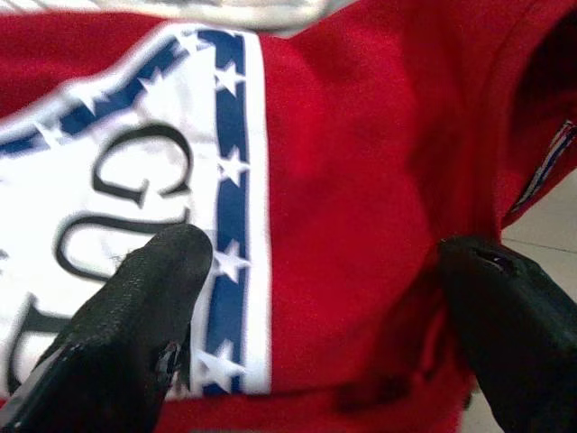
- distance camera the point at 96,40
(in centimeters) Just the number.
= 13.6
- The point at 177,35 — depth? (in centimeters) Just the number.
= 13.3
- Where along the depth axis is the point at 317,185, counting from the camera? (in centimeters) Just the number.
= 11.3
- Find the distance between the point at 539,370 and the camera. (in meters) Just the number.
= 0.063
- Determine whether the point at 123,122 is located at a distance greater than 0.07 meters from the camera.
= Yes.
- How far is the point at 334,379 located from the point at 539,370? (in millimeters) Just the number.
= 45
